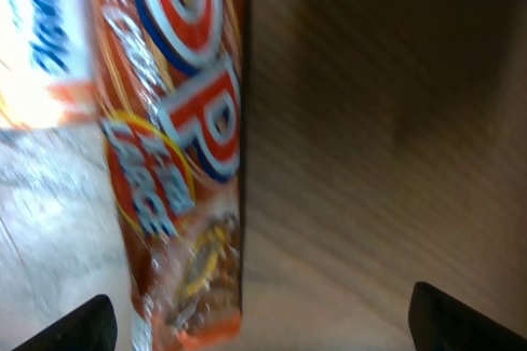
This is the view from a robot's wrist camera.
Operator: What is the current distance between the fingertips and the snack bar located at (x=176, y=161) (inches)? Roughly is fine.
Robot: 2 in
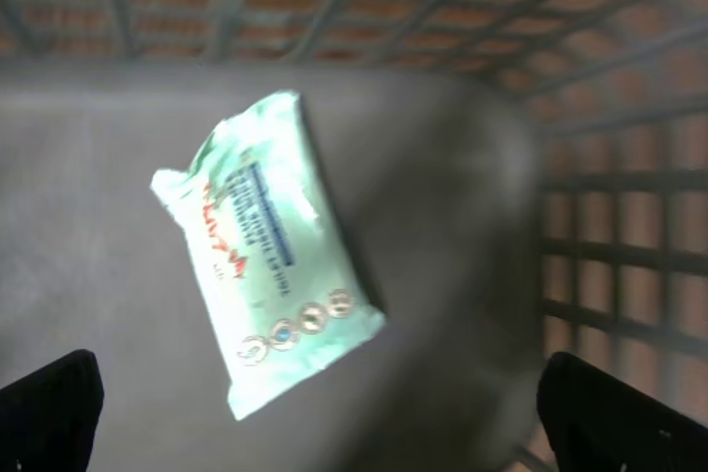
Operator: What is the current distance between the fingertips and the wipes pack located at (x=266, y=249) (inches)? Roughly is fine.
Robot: 5 in
